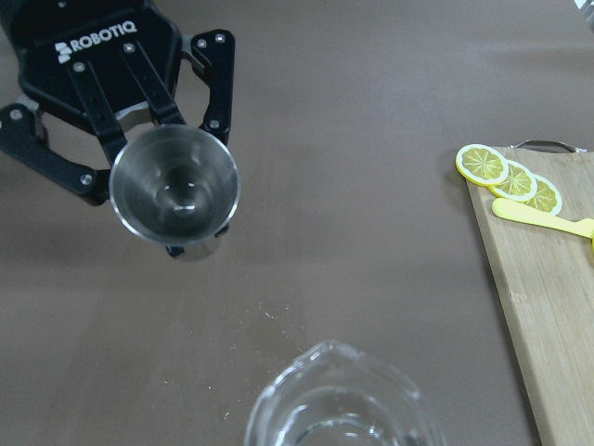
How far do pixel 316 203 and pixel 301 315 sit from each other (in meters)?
0.122

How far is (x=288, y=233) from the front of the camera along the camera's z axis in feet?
1.402

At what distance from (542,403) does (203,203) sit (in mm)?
354

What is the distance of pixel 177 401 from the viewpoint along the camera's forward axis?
1.115 feet

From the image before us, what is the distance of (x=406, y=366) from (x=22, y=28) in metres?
0.365

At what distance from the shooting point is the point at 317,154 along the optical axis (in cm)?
48.1

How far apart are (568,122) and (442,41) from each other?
0.672 ft

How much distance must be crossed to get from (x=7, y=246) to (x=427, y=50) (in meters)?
0.556

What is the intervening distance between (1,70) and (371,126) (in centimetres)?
41.8

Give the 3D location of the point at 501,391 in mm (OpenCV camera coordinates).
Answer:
(184, 153, 387)

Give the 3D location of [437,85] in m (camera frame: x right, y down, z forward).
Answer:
(0.185, -0.180, 0.569)

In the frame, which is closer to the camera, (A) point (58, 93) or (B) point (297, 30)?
(A) point (58, 93)

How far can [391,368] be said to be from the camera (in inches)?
14.96

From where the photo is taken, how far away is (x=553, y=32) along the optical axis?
0.674 meters

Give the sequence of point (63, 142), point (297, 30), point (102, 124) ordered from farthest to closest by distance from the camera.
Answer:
point (297, 30) > point (63, 142) > point (102, 124)

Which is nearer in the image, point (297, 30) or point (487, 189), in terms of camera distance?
point (487, 189)

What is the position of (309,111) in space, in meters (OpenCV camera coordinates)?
(0.014, -0.131, 0.510)

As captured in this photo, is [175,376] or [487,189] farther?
[487,189]

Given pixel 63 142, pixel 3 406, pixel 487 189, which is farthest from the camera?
pixel 487 189

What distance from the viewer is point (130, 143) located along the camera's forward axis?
0.164 m

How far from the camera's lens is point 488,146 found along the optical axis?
0.530m

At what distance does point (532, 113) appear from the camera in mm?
573

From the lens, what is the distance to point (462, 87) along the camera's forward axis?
0.575 metres
